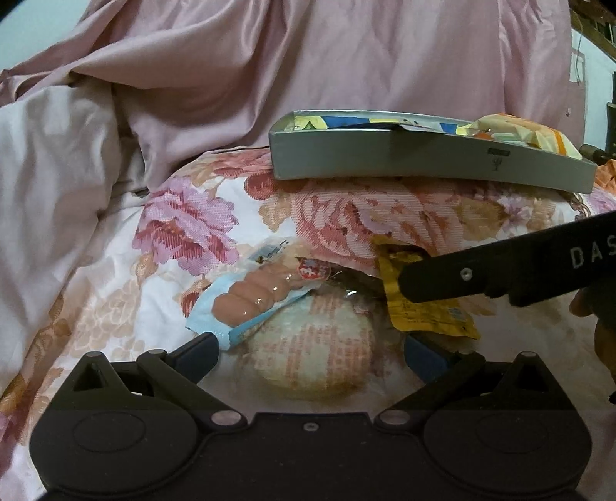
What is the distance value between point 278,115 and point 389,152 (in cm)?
32.4

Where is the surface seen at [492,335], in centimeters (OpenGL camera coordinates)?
(11.8, -4.6, -15.7)

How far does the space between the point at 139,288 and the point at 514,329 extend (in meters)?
0.28

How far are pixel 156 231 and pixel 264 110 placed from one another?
0.989ft

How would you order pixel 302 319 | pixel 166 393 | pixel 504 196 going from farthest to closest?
pixel 504 196 > pixel 302 319 > pixel 166 393

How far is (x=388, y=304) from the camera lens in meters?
0.16

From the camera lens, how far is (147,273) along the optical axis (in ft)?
0.64

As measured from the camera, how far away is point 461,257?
0.10 m

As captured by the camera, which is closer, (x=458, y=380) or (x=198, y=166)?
(x=458, y=380)

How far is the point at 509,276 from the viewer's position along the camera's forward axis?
0.273 feet

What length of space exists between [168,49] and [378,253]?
0.29 meters

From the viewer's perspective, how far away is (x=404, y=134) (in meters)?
0.18

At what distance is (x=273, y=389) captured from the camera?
0.13 meters

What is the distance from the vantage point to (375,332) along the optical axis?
163 millimetres

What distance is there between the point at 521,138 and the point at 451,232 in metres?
0.14

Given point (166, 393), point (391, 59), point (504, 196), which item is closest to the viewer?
point (166, 393)

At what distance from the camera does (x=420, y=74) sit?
0.41m

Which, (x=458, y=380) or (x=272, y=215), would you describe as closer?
(x=458, y=380)

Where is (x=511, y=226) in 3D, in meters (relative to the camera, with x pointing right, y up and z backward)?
(0.195, 0.038, -0.230)

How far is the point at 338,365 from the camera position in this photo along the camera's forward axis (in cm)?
12.9

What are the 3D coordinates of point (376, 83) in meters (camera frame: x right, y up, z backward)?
(0.117, 0.326, -0.432)

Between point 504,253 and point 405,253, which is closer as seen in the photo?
point 504,253
